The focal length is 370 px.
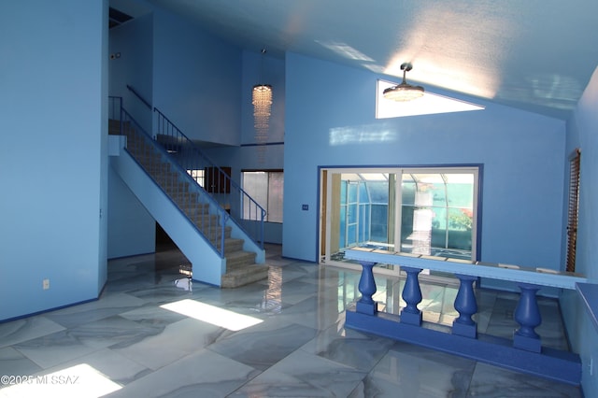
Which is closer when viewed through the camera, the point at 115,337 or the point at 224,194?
the point at 115,337

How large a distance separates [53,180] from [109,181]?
9.70 feet

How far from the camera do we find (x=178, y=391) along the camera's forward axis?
2678 mm

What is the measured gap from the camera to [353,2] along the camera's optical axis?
3357 millimetres

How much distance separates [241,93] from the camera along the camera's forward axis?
9531 millimetres

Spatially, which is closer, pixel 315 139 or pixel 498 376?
pixel 498 376

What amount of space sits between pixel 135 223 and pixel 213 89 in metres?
3.60

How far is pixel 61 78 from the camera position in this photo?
14.1 feet

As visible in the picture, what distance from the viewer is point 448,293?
545cm

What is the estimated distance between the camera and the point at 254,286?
5625mm

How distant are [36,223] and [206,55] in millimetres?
5717

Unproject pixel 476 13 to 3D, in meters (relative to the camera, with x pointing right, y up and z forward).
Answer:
(1.18, 1.24, 2.46)

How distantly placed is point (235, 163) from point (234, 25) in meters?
3.89

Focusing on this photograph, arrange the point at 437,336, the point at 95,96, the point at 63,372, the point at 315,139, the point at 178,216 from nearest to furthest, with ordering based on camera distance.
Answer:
the point at 63,372 → the point at 437,336 → the point at 95,96 → the point at 178,216 → the point at 315,139

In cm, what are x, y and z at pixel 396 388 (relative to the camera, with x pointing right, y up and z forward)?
(74, -144, 282)

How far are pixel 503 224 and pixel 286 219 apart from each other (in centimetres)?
401

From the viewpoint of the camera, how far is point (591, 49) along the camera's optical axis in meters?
2.36

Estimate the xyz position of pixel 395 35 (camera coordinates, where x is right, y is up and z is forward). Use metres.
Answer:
(1.01, 1.69, 3.84)

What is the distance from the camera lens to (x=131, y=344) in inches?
137

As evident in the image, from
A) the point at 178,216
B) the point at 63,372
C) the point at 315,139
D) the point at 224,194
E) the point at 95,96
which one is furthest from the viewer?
the point at 224,194

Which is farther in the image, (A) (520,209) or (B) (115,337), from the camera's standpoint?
(A) (520,209)

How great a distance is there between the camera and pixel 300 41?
621 centimetres

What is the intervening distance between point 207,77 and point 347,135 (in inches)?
150
